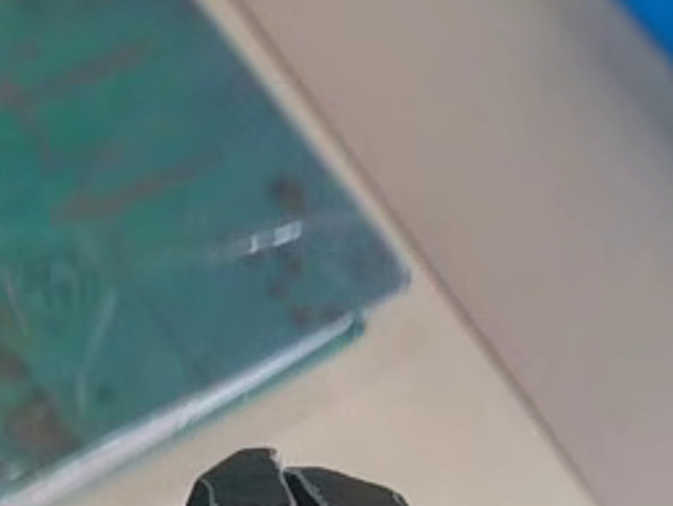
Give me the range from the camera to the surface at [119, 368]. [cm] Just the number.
24.9
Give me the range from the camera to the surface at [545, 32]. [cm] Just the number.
43.1
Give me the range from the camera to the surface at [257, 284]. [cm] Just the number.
28.3
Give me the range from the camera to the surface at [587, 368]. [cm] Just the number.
35.2
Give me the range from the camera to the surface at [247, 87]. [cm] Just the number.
32.0
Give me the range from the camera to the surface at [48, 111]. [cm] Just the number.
28.2
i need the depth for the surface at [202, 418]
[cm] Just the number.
26.5
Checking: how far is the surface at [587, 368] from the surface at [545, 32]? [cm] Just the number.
14.7
